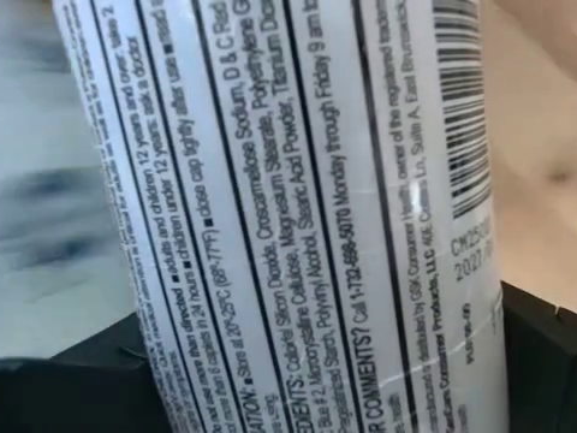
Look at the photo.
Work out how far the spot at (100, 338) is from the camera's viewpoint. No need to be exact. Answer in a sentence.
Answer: Relative to the camera, the spot at (100, 338) sits at a depth of 6 centimetres.
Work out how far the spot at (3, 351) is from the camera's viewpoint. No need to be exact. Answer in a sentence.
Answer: Relative to the camera, the spot at (3, 351) sits at a depth of 12 centimetres.
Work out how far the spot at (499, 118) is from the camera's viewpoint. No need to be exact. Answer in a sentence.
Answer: Relative to the camera, the spot at (499, 118) sits at a depth of 13 centimetres.
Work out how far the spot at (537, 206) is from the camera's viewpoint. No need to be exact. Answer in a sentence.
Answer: Relative to the camera, the spot at (537, 206) sits at a depth of 14 centimetres.
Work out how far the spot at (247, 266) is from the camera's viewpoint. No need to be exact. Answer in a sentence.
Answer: Relative to the camera, the spot at (247, 266) sits at a depth of 5 centimetres.
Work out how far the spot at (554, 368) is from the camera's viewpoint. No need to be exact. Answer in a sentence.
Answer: Relative to the camera, the spot at (554, 368) sits at a depth of 6 centimetres.
